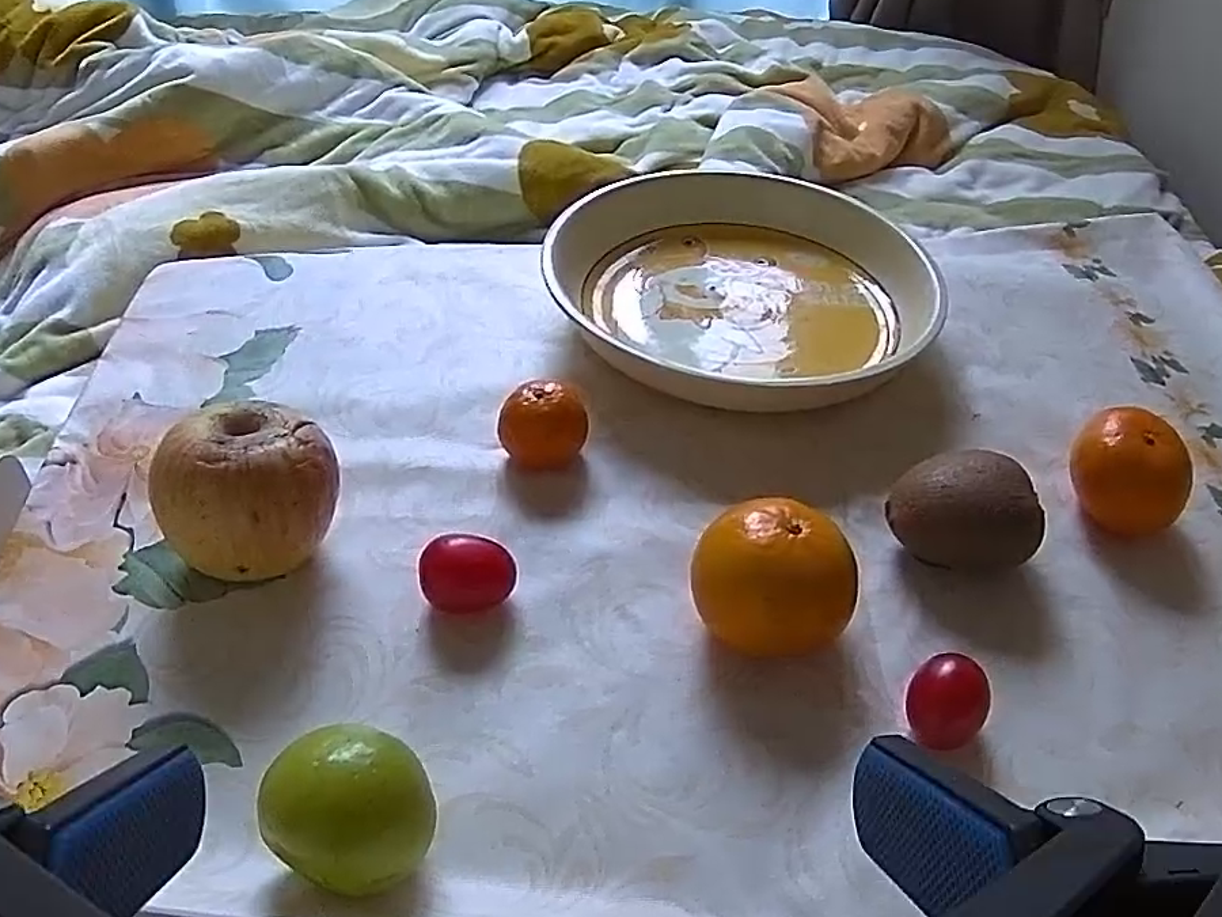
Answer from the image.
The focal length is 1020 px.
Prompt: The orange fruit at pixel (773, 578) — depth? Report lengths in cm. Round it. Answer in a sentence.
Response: The distance between the lens and the orange fruit at pixel (773, 578) is 32 cm.

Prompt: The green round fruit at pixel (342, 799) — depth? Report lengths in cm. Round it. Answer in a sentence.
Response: The distance between the lens and the green round fruit at pixel (342, 799) is 27 cm.

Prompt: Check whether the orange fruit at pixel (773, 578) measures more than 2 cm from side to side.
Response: Yes.

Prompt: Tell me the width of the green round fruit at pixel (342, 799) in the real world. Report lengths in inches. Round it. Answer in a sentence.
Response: Measured across, the green round fruit at pixel (342, 799) comes to 2 in.

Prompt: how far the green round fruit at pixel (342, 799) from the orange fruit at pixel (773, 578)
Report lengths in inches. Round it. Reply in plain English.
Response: Straight-line distance, the green round fruit at pixel (342, 799) to the orange fruit at pixel (773, 578): 6 in.

